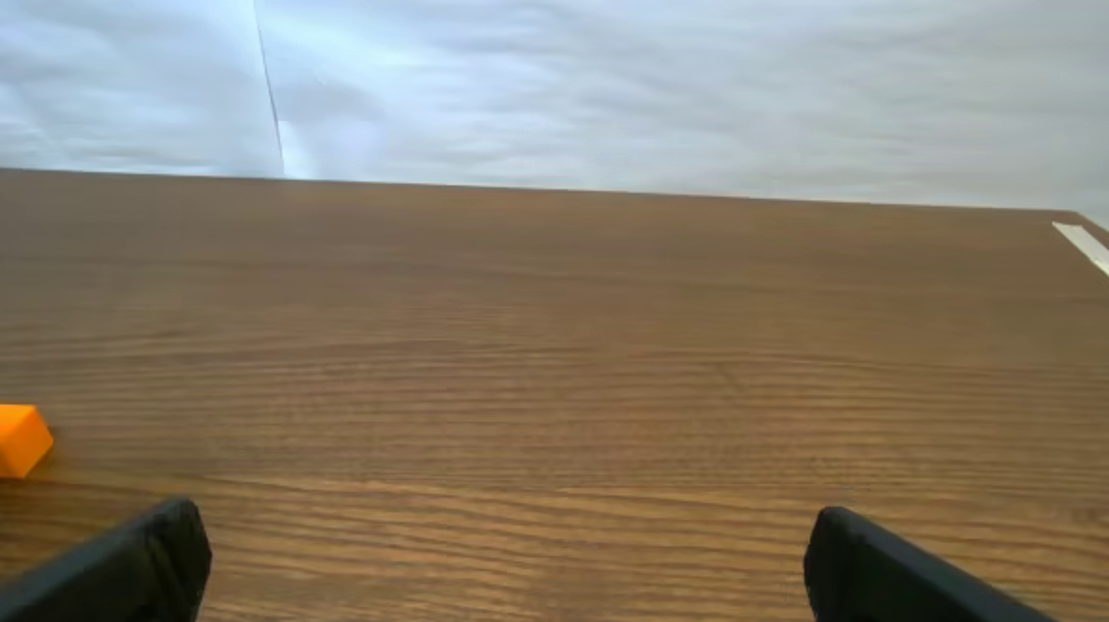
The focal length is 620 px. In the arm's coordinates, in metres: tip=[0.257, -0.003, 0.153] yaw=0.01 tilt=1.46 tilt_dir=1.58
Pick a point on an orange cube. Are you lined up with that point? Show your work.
Orange cube: at (0, 439)
Going straight down, the gripper lands: below the picture
Offset right in the picture ~ -0.246 m
Offset up in the picture ~ 0.152 m
Picture right, in the arm's axes = (cos(yaw), sin(yaw)) = (cos(0.01), sin(0.01)) = (1.000, 0.010)
Picture up, in the arm's axes = (-sin(yaw), cos(yaw)) = (-0.010, 1.000)
Move = offset right * picture right + offset up * picture up = -0.246 * (1.000, 0.010) + 0.152 * (-0.010, 1.000) = (-0.248, 0.150) m
New position = tip + move = (0.257, -0.003) + (-0.248, 0.150) = (0.009, 0.147) m
Length of the move = sqrt((-0.248)**2 + 0.150**2) = 0.290 m
Lined up (within 0.02 m)? 0.290 >= 0.02, so no
